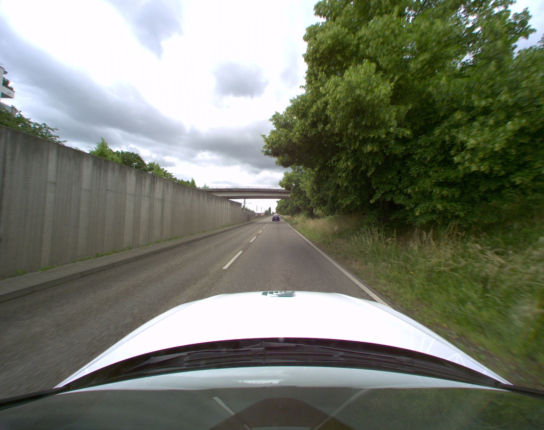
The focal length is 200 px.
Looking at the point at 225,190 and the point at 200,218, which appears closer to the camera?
the point at 200,218

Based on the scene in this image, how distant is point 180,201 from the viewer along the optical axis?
12615mm

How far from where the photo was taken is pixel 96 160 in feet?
22.0

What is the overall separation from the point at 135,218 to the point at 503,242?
11774mm

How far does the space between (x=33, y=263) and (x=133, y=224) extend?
356 cm

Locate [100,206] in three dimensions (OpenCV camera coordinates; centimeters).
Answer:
(-597, -26, 691)

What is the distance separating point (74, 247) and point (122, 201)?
93.8 inches

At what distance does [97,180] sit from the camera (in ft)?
22.2

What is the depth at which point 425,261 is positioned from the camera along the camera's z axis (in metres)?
4.29

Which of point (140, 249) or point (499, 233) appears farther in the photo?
point (140, 249)

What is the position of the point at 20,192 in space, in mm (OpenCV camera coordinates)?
(-5987, -488, 4765)

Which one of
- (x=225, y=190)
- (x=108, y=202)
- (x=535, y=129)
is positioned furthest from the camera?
(x=225, y=190)

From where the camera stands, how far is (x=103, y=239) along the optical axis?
708cm

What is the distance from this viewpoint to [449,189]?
5.06 meters

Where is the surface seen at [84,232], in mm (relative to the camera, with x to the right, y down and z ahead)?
(-6000, 586, 6393)

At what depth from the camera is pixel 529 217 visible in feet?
15.3

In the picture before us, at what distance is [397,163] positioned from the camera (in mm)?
6288

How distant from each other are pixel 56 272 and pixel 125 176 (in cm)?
412

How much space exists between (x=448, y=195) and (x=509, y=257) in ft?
6.55

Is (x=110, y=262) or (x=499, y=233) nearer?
(x=499, y=233)

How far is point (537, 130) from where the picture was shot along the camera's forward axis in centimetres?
369

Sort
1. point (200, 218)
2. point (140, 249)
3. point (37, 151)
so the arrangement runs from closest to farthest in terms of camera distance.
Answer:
point (37, 151) → point (140, 249) → point (200, 218)

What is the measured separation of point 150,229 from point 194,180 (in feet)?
165
